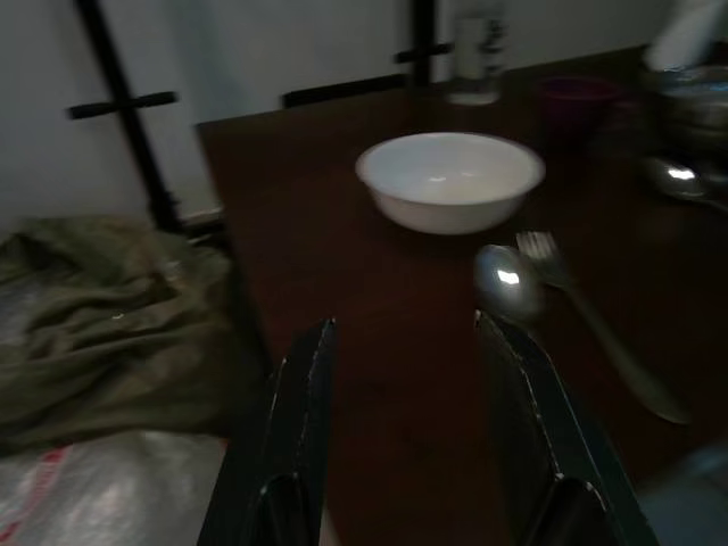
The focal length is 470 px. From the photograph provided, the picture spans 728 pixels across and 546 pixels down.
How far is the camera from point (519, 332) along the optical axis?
97 mm

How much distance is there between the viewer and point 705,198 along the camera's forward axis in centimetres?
43.4

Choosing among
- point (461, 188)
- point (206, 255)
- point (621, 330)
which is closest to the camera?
point (621, 330)

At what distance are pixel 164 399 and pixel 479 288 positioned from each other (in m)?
0.67

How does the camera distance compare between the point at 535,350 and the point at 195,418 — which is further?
the point at 195,418

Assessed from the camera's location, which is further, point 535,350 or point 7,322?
point 7,322

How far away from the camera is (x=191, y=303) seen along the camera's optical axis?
0.84 meters

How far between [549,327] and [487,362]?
0.759ft

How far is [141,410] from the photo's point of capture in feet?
2.57

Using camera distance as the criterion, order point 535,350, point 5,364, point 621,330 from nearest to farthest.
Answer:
point 535,350, point 621,330, point 5,364

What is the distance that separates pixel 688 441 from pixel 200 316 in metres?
0.76

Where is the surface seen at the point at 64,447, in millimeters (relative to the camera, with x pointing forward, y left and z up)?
(759, 502, -287)

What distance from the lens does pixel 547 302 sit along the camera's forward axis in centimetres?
33.3

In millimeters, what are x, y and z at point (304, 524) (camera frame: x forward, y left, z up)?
(69, 10, -38)

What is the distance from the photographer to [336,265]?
38.6 centimetres

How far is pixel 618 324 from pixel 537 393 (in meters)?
0.27

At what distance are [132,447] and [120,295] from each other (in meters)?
0.26

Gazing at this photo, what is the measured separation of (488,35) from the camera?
64.5 centimetres

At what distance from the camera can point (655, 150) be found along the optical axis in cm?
53.0

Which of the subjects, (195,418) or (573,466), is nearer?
(573,466)

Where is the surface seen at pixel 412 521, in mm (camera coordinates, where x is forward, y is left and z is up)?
(217, -20, -116)

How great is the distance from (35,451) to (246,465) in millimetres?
920

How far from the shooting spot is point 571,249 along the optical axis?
383 mm
